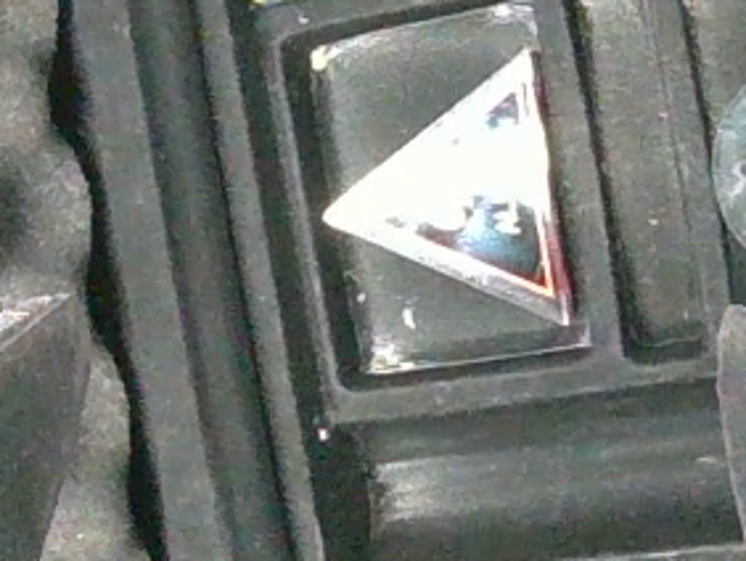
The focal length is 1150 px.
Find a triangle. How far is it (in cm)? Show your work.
Location: (451, 207)
Opposite edges: (323, 220), (551, 187)
Size in pixels = √((551 − 323)² + (220 − 187)²) = 230 px
True size ≈ 6.2 cm
Depth = focal length × true size ÷ size in pixels = 1150 × 6.2 ÷ 230 = 31.0 cm
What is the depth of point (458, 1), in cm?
28.9
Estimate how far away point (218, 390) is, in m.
0.27
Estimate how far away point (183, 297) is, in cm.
26.8
